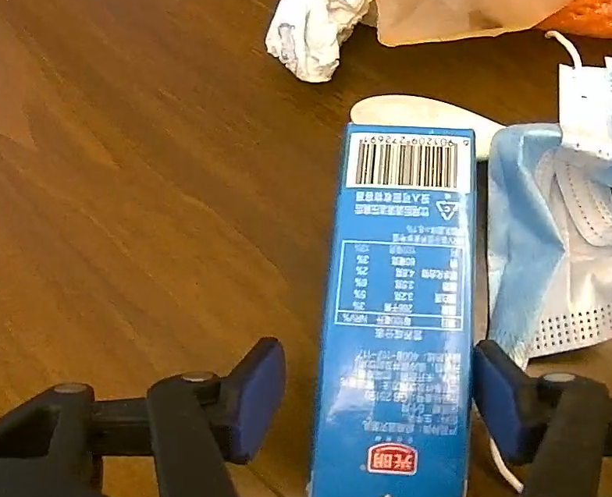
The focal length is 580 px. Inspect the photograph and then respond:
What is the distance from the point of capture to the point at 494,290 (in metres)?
0.187

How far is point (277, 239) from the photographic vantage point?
0.217 m

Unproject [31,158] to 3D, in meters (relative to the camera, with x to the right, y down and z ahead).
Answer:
(-0.129, -0.039, 0.251)

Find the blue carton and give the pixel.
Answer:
(399, 300)

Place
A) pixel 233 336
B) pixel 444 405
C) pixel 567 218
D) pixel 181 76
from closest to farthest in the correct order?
pixel 444 405, pixel 567 218, pixel 233 336, pixel 181 76

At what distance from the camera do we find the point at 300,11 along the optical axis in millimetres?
213

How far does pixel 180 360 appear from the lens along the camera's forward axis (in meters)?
0.207

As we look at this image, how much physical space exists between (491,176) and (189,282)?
0.379 ft

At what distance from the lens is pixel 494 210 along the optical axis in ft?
0.630

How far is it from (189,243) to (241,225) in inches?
0.84

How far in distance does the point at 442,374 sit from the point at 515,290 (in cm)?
5.7

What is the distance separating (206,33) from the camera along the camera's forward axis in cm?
26.0

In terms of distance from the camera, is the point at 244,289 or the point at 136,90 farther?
the point at 136,90

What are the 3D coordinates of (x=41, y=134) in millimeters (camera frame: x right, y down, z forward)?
(-126, -51, 255)

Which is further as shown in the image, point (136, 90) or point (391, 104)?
point (136, 90)

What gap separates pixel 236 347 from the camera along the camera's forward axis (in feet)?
0.673

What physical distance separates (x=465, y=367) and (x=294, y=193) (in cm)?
10.7

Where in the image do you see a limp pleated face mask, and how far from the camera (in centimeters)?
(574, 253), 18.2 centimeters

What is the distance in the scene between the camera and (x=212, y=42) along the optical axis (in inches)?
10.13
